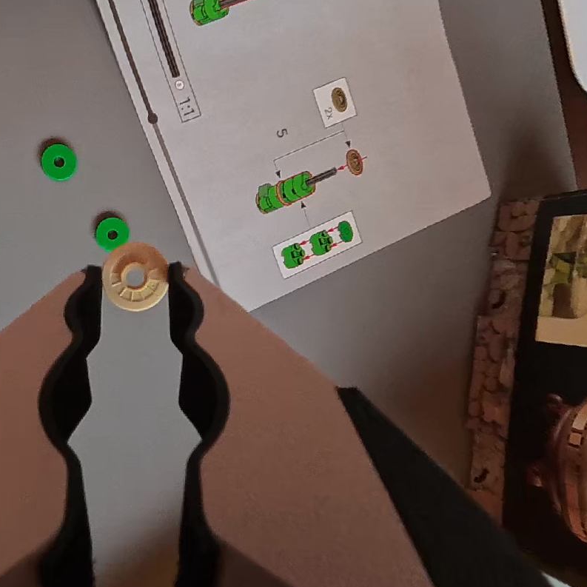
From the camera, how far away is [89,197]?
265 millimetres

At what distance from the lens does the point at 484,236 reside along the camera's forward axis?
1.237 feet

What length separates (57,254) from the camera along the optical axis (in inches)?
10.16

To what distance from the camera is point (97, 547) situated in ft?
0.890

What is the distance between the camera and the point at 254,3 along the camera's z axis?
0.981ft
